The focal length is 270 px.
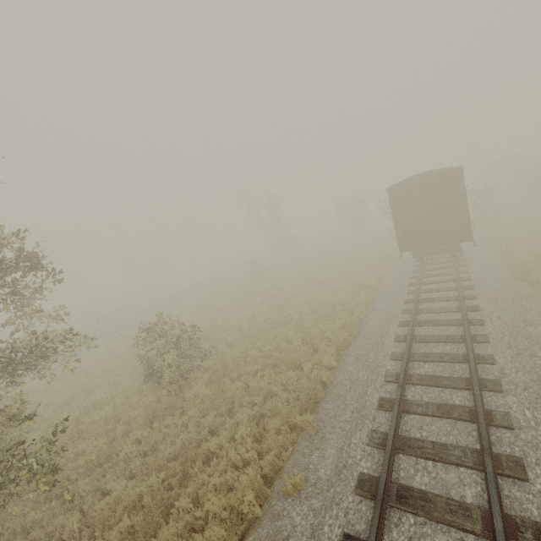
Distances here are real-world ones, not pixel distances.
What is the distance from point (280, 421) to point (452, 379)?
453 cm

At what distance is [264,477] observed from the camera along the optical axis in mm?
6422

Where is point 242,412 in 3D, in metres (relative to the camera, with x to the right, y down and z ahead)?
(-0.89, 4.45, 8.50)

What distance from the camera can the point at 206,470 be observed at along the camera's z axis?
21.9ft

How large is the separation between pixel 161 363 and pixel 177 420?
268 centimetres

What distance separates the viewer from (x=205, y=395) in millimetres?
9508

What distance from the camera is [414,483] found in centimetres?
470

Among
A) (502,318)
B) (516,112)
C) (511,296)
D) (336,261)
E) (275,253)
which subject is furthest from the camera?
(516,112)

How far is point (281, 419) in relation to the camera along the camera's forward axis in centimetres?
761

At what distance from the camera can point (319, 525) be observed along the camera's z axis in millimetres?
4594

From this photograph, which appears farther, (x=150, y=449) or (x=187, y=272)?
(x=187, y=272)

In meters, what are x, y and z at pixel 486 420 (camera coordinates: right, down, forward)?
(4.27, 2.97, 5.35)

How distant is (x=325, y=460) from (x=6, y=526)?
7.89 meters

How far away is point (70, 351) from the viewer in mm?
8477

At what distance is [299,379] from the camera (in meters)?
9.64

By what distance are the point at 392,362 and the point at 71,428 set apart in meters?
11.8

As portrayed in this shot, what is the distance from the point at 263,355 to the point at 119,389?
255 inches

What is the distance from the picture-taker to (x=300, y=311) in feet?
50.2

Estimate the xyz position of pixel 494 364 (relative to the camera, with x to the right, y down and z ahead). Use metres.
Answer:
(5.62, 2.36, 6.77)

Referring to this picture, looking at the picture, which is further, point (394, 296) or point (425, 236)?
point (425, 236)

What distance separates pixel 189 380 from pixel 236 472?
537 cm

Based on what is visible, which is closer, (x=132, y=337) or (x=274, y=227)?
(x=132, y=337)

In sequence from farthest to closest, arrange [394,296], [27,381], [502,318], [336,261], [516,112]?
[516,112] > [336,261] > [27,381] > [394,296] > [502,318]
